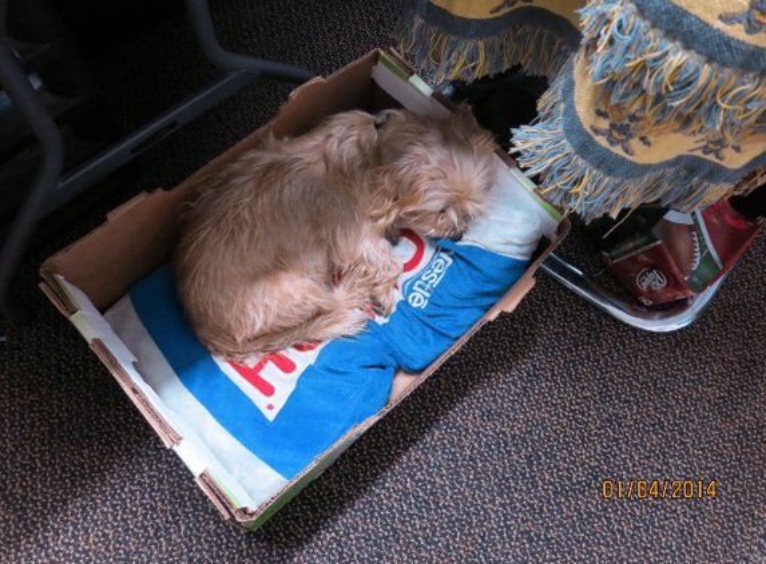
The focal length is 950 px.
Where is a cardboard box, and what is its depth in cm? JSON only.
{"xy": [157, 239], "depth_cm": 98.1}
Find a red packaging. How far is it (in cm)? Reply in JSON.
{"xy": [681, 253], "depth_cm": 102.1}
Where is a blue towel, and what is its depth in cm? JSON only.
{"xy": [344, 366], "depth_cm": 98.1}
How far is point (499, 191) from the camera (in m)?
1.005
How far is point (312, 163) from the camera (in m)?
0.936
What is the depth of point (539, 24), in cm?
78.9
